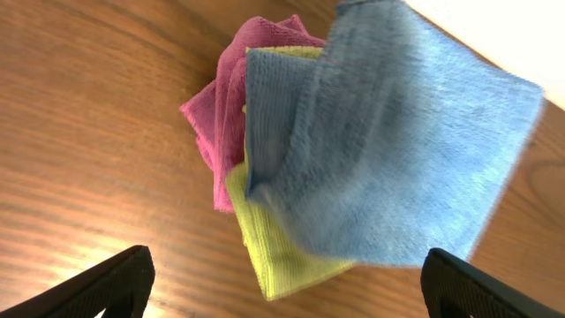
For the fingers to line up with the cloth @ 391,124, the hand should shift 5.3 cm to the right.
The camera is separated from the cloth @ 391,124 by 13.9 cm.
Pointing the TCP at the cloth @ 391,124 means moving it in the image up.
